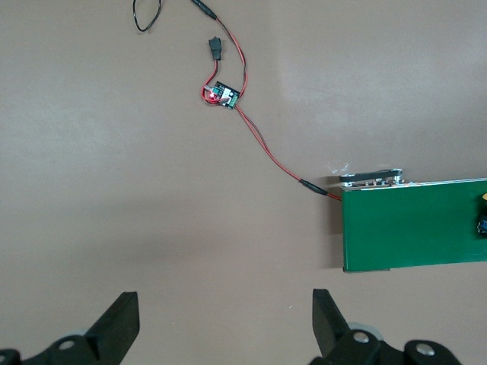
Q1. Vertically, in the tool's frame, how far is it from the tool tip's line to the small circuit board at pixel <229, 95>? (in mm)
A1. Up: 195 mm.

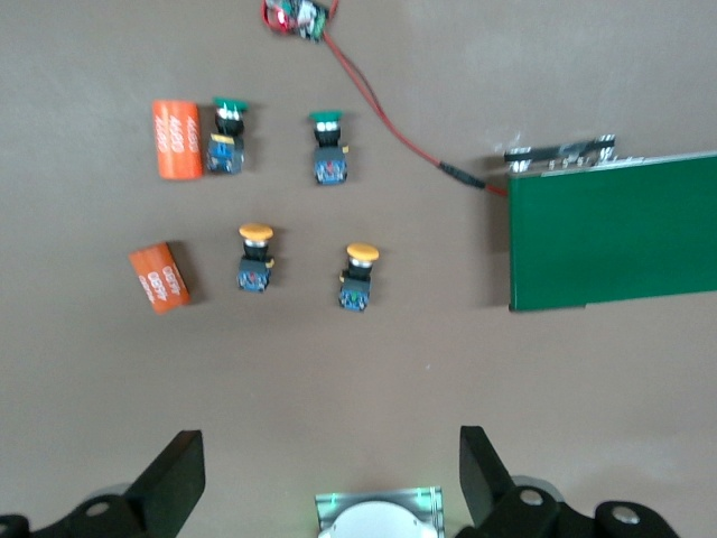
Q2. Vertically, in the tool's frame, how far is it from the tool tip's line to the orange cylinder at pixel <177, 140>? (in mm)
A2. Up: 179 mm.

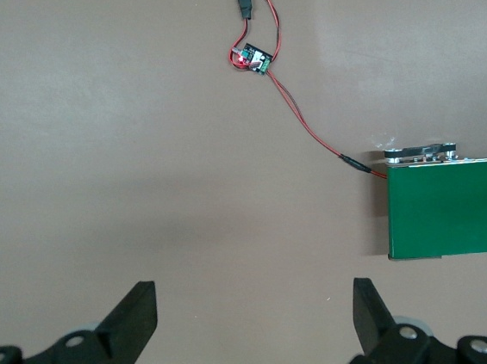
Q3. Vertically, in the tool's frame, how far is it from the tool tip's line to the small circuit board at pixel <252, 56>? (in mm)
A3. Up: 200 mm.

